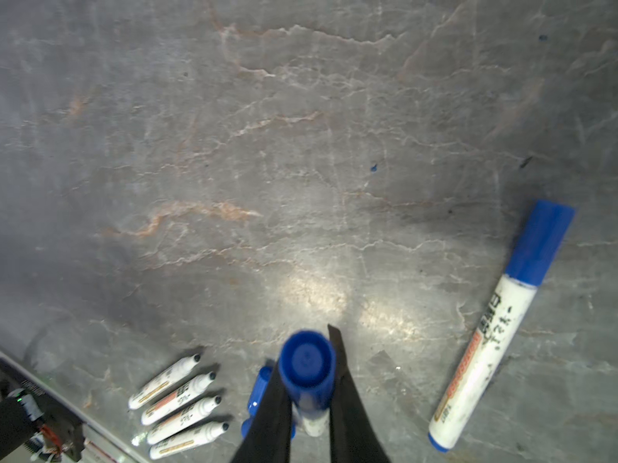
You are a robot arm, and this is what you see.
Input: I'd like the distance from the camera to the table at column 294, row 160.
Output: ~6.0 inches
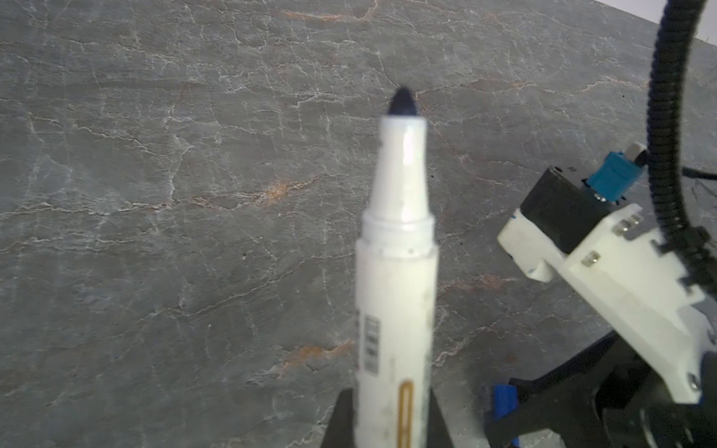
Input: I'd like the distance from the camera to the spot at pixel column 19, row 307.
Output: ~7.0 inches
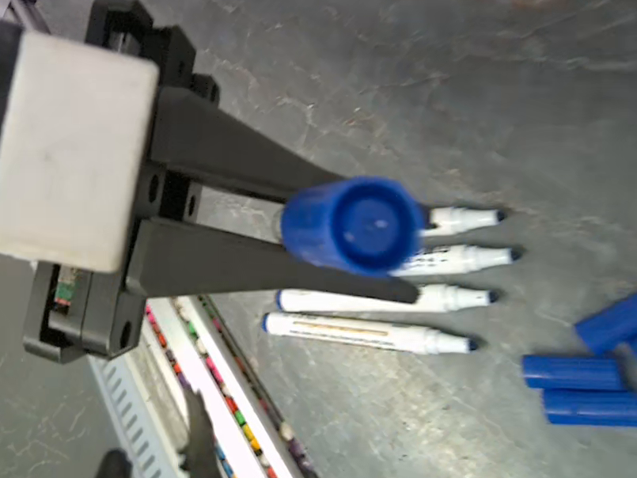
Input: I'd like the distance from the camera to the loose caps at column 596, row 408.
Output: ~10.9 inches
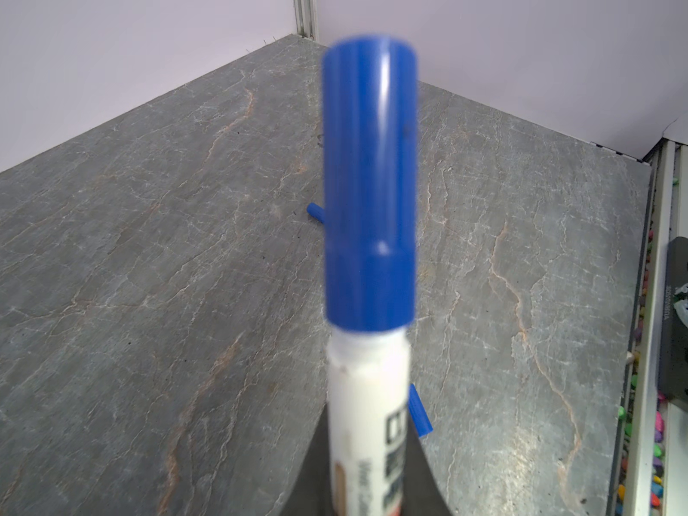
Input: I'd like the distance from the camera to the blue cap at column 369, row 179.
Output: ~1.4 inches
